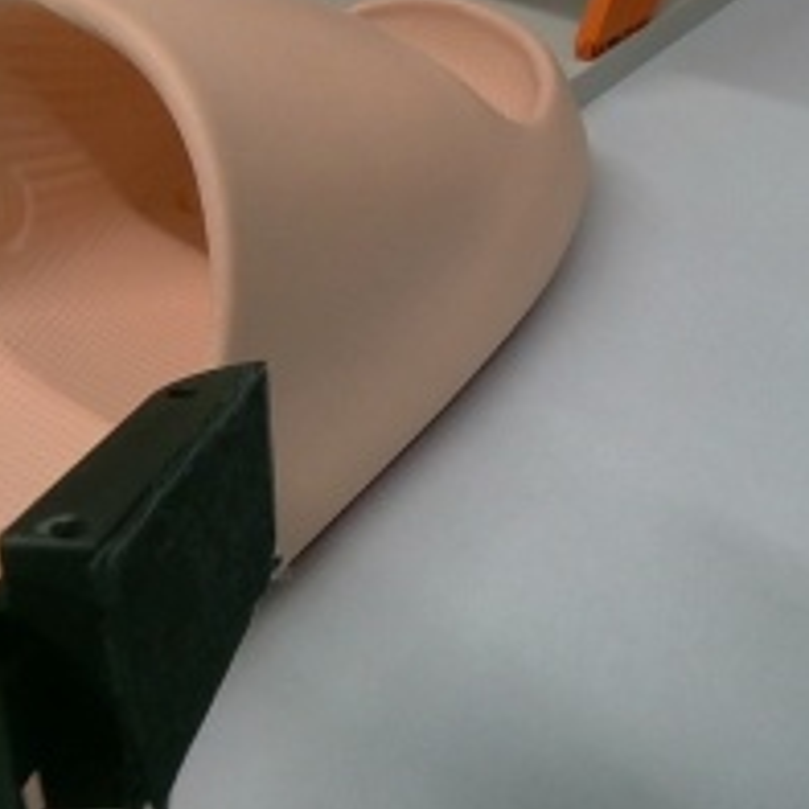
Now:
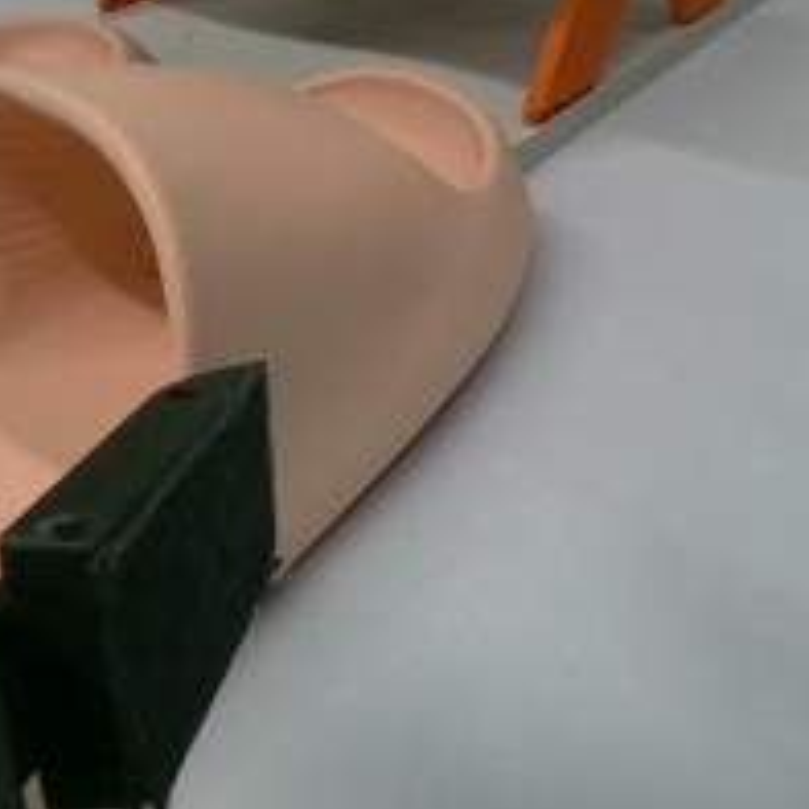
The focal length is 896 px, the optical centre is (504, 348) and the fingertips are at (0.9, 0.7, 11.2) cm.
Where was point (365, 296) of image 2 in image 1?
[416, 236]
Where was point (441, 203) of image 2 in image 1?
[496, 136]
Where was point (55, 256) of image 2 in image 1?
[86, 185]
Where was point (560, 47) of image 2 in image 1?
out of view
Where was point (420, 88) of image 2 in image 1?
[472, 15]
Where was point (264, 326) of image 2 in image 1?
[310, 266]
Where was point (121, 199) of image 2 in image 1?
[160, 124]
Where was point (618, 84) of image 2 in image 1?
[674, 18]
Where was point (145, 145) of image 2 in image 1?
[188, 66]
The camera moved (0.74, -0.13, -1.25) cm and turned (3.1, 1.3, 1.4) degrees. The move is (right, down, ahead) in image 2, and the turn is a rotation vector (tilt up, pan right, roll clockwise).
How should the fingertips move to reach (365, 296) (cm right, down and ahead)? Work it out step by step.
Same point in image 1: (416, 236)
Lens distortion: small
With the camera's turn undone = (416, 236) rotated by (-3.1, -1.3, -1.4) degrees = (394, 287)
Shift in x = 394 - 365 = 29 px
Pixels from centre = 394 - 504 = -110 px
Depth = (focal length * move right - pixels from centre * move ahead) / shift = (896 * 0.74 - (-110) * (-1.25)) / 29 = (663.04 - 137.5) / 29 = 525.54 / 29 = 18.1 cm
Right of the camera = (x - centre x) * depth / focal length = (365 - 504) * 18.1 / 896 = -2.8 cm
Down from the camera = (y - centre y) * depth / focal length = (296 - 348) * 18.1 / 896 = -1.1 cm
From the fingertips = (right, down, depth) - fingertips = (-2.8, -1.1, 18.1) - (0.9, 0.7, 11.2) = (-3.7, -1.8, 6.9) cm
Would closing now pinch that exact spot? no
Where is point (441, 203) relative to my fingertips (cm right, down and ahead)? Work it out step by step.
Same point in image 1: (496, 136)
Lens distortion: small
With the camera's turn undone = (496, 136) rotated by (-3.1, -1.3, -1.4) degrees = (471, 187)
Shift in x = 471 - 441 = 30 px
Pixels from centre = 471 - 504 = -33 px
Depth = (focal length * move right - pixels from centre * move ahead) / shift = (896 * 0.74 - (-33) * (-1.25)) / 30 = (663.04 - 41.25) / 30 = 621.79 / 30 = 20.7 cm
Right of the camera = (x - centre x) * depth / focal length = (441 - 504) * 20.7 / 896 = -1.5 cm
Down from the camera = (y - centre y) * depth / focal length = (203 - 348) * 20.7 / 896 = -3.3 cm
From the fingertips = (right, down, depth) - fingertips = (-1.5, -3.3, 20.7) - (0.9, 0.7, 11.2) = (-2.4, -4.0, 9.5) cm
Would closing now pinch that exact spot? no
